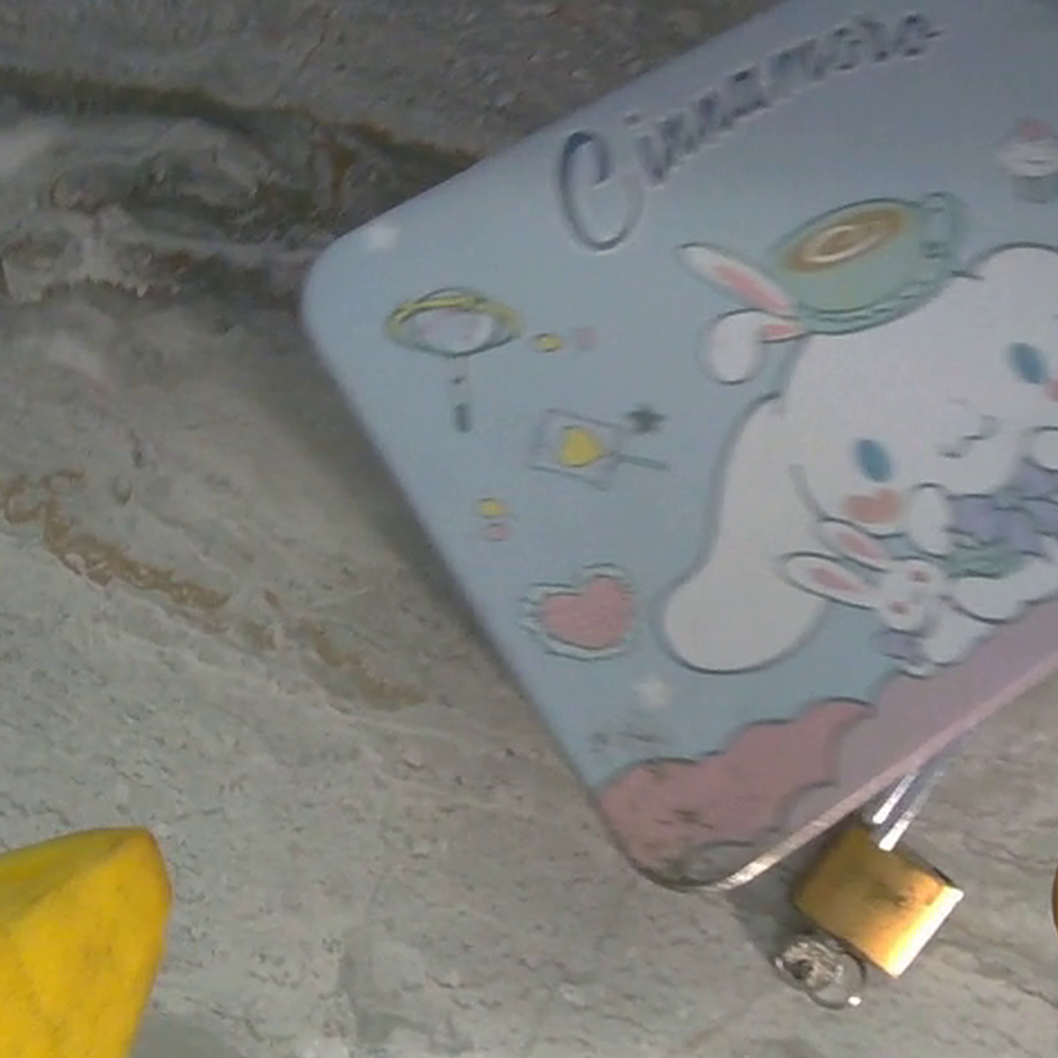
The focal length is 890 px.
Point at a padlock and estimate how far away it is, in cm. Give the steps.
Location: (880, 901)
Opposite edges: (821, 857), (931, 940)
Size in the image = sqrt((931 - 821)**2 + (940 - 857)**2) = 138 px
Physical size ~ 3.0 cm
Depth = focal length * physical size / size in the image = 890 * 3.0 / 138 = 19.3 cm
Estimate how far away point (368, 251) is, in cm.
15.4
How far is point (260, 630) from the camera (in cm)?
21.7
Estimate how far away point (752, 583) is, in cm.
15.0
